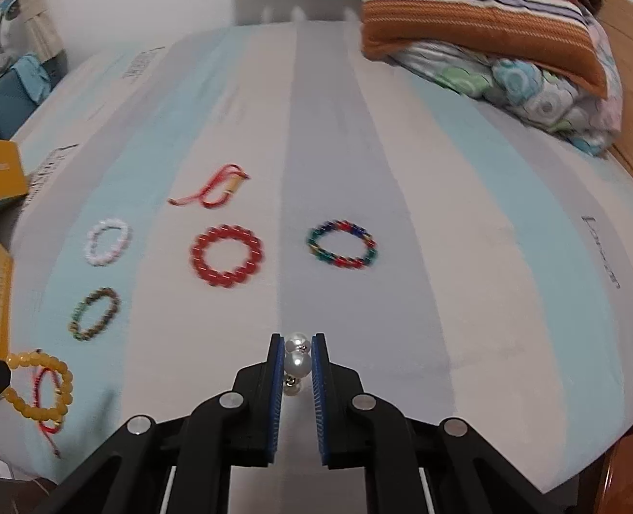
Prompt: How far off is the surface at (267, 22) from whoever took this picture?
Response: 861 millimetres

Prompt: Identify whichever of the surface at (175, 305) and the surface at (86, 95) lies farther from the camera.
Response: The surface at (86, 95)

Prompt: Which object, the surface at (390, 30) or the surface at (286, 366), has more distance to the camera?
Response: The surface at (390, 30)

Prompt: For this image, determine the depth of the surface at (259, 292).
Response: 271 millimetres

Prompt: Give me the depth of the surface at (278, 110).
Response: 491 millimetres

Prompt: What's the length of the vector from the surface at (86, 95) to the surface at (390, 30)?
Response: 915 millimetres

Prompt: how far away is the surface at (286, 366) from the surface at (175, 305)
Response: 188 millimetres

Prompt: Say how far the surface at (259, 292) is from the surface at (267, 22).
Response: 1106 millimetres

